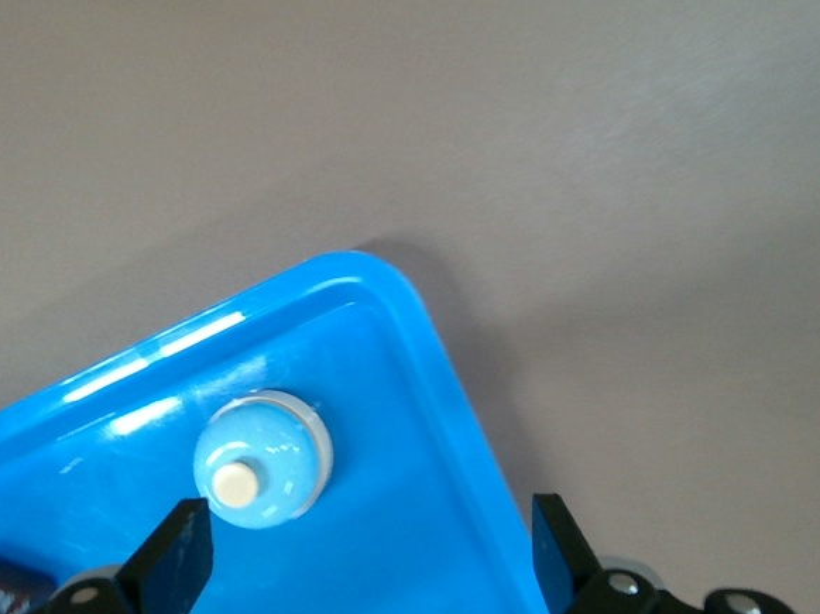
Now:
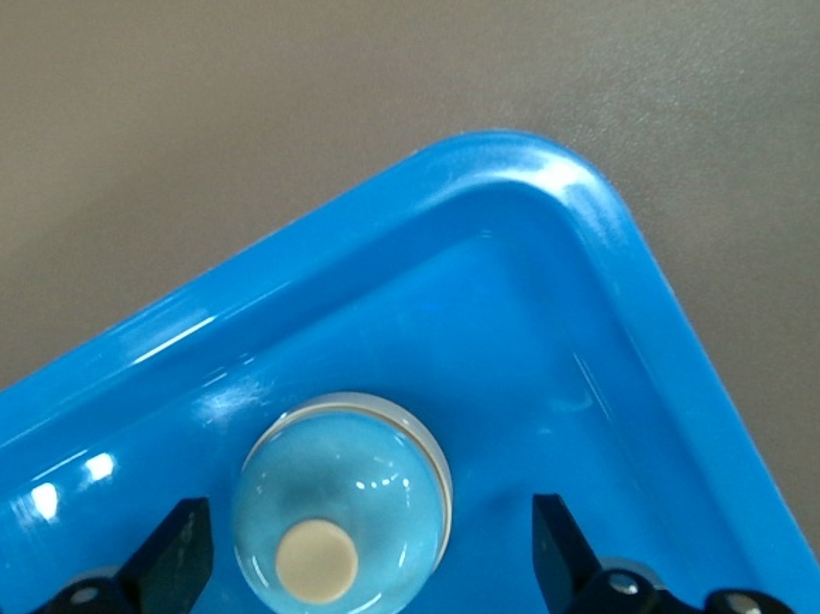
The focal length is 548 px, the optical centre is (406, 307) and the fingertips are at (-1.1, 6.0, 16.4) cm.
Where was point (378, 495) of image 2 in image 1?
[278, 453]
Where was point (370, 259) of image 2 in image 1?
[283, 316]
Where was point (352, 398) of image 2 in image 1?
[275, 395]
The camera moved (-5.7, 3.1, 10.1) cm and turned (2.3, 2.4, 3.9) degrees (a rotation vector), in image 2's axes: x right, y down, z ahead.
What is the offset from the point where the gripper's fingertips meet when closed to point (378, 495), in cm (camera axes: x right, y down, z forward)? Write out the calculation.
Same point in image 1: (278, 453)
Lens distortion: small
Corrected for the turn = (278, 453) rotated by (-2.3, -2.4, -3.9) degrees = (263, 488)
Shift in x = 263 − 378 = -115 px
Pixels from centre = 263 − 406 = -143 px
Depth = (focal length × move right − pixels from centre × move ahead) ÷ shift = (548 × (-5.7) − (-143) × 10.1) ÷ (-115) = (-3123.6 − (-1444.3)) ÷ (-115) = -1679.3 ÷ (-115) = 14.6 cm
Right of the camera = (x − centre x) × depth ÷ focal length = (378 − 406) × 14.6 ÷ 548 = -0.7 cm
Down from the camera = (y − centre y) × depth ÷ focal length = (495 − 307) × 14.6 ÷ 548 = 5.0 cm
From the fingertips = (right, down, depth) − fingertips = (-0.7, 5.0, 14.6) − (-1.1, 6.0, 16.4) = (0.4, -1.0, -1.8) cm
Between the fingers? maybe
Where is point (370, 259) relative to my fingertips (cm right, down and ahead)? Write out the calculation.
Same point in image 1: (283, 316)
Lens distortion: small
Corrected for the turn = (283, 316) rotated by (-2.3, -2.4, -3.9) degrees = (260, 347)
Shift in x = 260 − 370 = -110 px
Pixels from centre = 260 − 406 = -146 px
Depth = (focal length × move right − pixels from centre × move ahead) ÷ shift = (548 × (-5.7) − (-146) × 10.1) ÷ (-110) = (-3123.6 − (-1474.6)) ÷ (-110) = -1649 ÷ (-110) = 15.0 cm
Right of the camera = (x − centre x) × depth ÷ focal length = (370 − 406) × 15.0 ÷ 548 = -1.0 cm
Down from the camera = (y − centre y) × depth ÷ focal length = (259 − 307) × 15.0 ÷ 548 = -1.3 cm
From the fingertips = (right, down, depth) − fingertips = (-1.0, -1.3, 15.0) − (-1.1, 6.0, 16.4) = (0.1, -7.3, -1.4) cm
Between the fingers? no
